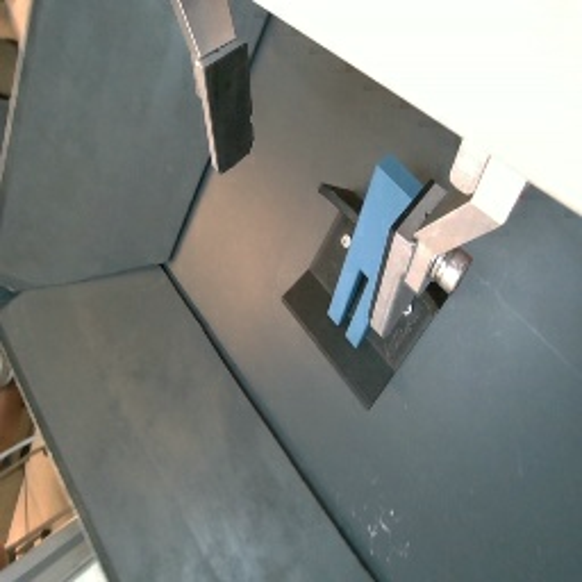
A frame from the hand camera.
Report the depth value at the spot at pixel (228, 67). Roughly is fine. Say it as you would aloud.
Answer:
Fourteen centimetres.
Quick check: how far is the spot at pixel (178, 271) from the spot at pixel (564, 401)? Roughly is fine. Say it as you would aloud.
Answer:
Forty-four centimetres.
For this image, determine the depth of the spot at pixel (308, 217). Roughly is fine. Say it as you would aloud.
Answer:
Thirty-nine centimetres.
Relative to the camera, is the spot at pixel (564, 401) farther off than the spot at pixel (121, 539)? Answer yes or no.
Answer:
No.
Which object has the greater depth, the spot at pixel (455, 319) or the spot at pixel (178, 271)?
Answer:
The spot at pixel (178, 271).
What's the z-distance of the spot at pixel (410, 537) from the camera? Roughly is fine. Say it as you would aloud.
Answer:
Thirty-six centimetres.
